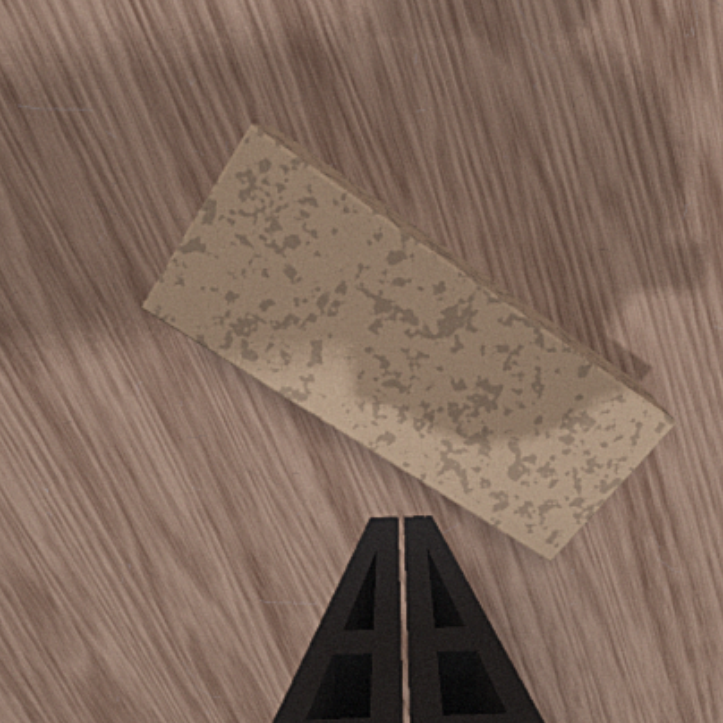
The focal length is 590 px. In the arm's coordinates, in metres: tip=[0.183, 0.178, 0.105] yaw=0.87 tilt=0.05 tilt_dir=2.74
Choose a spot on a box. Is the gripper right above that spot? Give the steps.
Box: pixel (403, 346)
Spot straight below the gripper: (401, 415)
Offset right in the picture ≈ 0.001 m
Offset up in the picture ≈ 0.018 m
Picture right, in the arm's axes = (cos(yaw), sin(yaw)) = (cos(0.87), sin(0.87)) = (0.645, 0.764)
Picture up, in the arm's axes = (-sin(yaw), cos(yaw)) = (-0.764, 0.645)
Move = offset right * picture right + offset up * picture up = 0.001 * (0.645, 0.764) + 0.018 * (-0.764, 0.645) = (-0.013, 0.012) m
New position = tip + move = (0.183, 0.178) + (-0.013, 0.012) = (0.170, 0.190) m
Distance to move = sqrt((-0.013)^2 + 0.012^2) = 0.018 m
Lined up (within 0.02 m)? 0.018 < 0.02, so yes
